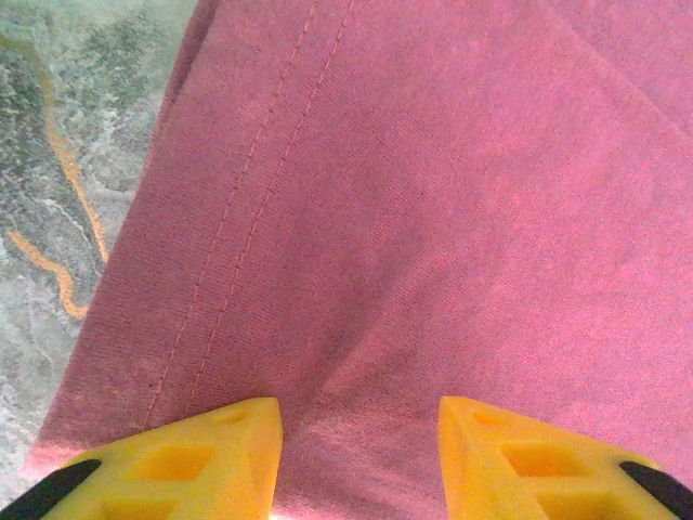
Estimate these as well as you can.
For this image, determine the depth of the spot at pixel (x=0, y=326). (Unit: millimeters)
79
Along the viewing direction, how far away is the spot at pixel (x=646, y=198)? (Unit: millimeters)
113
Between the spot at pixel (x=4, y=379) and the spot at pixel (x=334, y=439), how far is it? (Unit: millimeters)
66
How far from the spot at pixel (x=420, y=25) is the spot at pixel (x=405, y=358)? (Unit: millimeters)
72
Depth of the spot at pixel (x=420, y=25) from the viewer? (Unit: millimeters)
89
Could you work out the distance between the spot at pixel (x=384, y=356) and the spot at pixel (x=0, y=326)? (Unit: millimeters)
76
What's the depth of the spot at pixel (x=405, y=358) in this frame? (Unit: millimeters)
97
